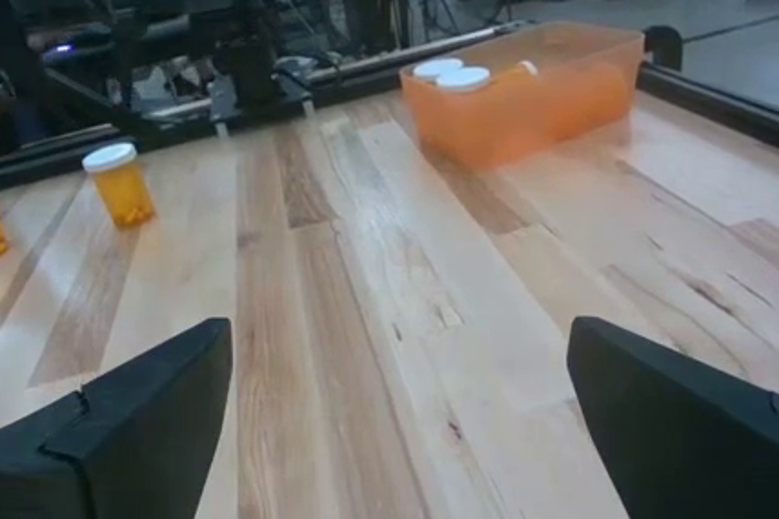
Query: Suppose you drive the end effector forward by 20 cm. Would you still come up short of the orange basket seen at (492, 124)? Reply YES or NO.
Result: YES.
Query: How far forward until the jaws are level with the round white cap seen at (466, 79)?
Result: 41.4 cm.
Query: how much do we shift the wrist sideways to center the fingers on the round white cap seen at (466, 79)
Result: 9.0 cm right.
